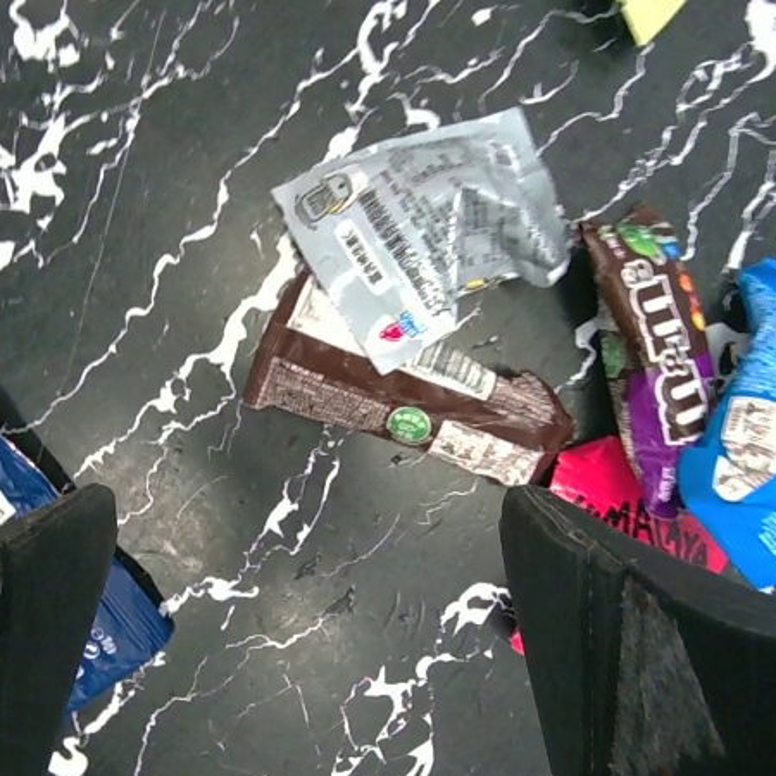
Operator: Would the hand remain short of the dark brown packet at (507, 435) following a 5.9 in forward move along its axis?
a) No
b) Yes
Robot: a
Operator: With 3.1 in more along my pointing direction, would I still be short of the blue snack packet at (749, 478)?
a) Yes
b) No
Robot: b
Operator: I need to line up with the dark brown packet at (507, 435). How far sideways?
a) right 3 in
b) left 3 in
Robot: a
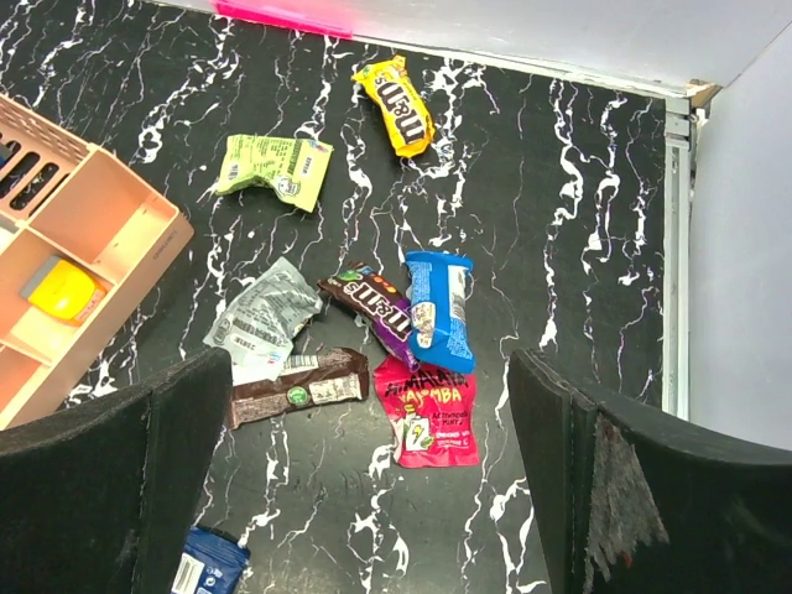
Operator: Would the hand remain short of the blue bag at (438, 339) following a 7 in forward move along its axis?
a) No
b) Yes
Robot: a
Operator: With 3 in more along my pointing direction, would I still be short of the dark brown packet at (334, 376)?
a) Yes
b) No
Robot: a
